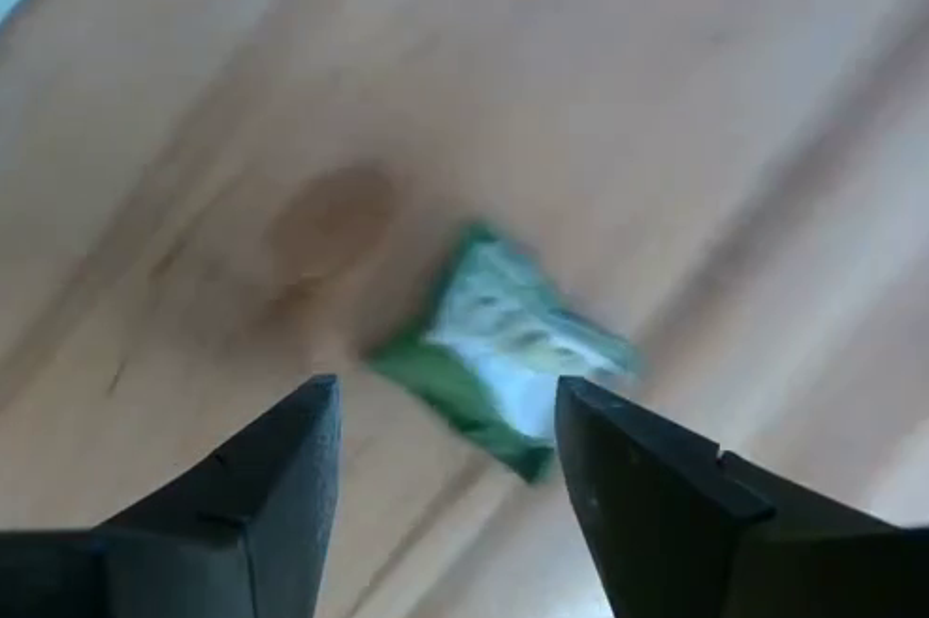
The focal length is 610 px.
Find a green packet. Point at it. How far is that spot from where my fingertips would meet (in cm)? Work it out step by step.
Where the fingertips would meet: pixel (456, 398), depth ≈ 10.9 cm
Green packet: pixel (483, 355), depth ≈ 11.6 cm
Forward = object depth - fingertip depth = 11.6 - 10.9 = 0.7 cm
Right of the fingertips ≈ 0.6 cm
Down from the fingertips ≈ -0.7 cm
Straight-line distance = √(forward² + right² + down²) = √(0.7² + 0.6² + (-0.7)²) = 1.2 cm
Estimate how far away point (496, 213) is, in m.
0.117
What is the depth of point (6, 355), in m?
0.099
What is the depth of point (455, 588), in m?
0.132
